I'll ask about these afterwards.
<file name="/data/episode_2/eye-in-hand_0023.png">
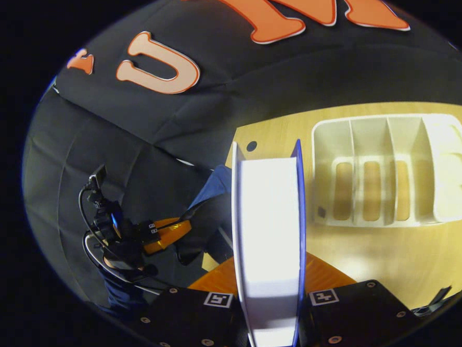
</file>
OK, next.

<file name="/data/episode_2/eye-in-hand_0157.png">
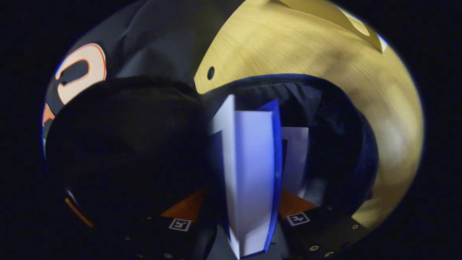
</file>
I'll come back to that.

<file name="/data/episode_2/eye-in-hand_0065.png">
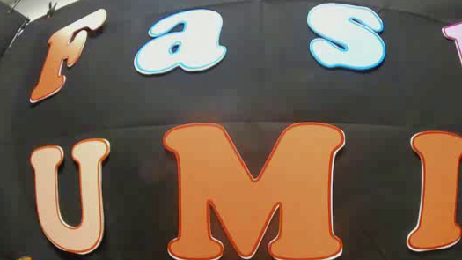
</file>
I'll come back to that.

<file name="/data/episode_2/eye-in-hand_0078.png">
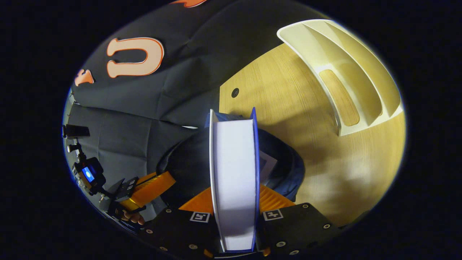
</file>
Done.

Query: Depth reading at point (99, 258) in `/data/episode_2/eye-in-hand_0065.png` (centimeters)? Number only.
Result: 58.2
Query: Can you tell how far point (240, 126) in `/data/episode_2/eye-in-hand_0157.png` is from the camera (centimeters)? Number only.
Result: 7.0
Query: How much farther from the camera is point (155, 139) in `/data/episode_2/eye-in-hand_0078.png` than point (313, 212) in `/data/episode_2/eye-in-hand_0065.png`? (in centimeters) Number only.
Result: 12.9
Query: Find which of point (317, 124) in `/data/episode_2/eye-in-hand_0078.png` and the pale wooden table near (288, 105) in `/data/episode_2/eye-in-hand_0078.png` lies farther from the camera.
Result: pale wooden table near (288, 105) in `/data/episode_2/eye-in-hand_0078.png`
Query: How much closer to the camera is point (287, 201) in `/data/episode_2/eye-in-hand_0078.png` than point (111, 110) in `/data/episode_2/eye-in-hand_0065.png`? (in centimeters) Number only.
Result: 60.4
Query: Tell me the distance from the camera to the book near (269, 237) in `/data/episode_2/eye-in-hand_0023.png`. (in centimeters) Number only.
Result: 9.5
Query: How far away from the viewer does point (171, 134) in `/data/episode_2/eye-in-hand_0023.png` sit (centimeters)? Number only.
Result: 78.2
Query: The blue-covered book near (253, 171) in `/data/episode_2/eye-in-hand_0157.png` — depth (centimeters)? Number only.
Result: 7.0
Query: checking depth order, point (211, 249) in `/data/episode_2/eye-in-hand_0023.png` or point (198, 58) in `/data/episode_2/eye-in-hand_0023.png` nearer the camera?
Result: point (198, 58) in `/data/episode_2/eye-in-hand_0023.png`
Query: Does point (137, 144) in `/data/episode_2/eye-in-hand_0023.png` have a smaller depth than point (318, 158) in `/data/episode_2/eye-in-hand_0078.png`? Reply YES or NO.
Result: NO
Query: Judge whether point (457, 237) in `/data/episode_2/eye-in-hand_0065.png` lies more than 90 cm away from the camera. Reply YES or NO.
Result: NO
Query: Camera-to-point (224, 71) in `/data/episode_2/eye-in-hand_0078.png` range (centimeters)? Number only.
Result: 49.5
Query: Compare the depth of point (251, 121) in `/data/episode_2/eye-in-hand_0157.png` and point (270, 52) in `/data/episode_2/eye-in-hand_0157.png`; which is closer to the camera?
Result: point (251, 121) in `/data/episode_2/eye-in-hand_0157.png`
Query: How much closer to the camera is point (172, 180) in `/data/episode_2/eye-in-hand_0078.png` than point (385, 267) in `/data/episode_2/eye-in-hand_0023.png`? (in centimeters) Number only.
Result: 5.1
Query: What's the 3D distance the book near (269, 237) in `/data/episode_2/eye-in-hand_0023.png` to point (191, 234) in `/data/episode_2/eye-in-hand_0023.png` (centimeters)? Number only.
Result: 31.3
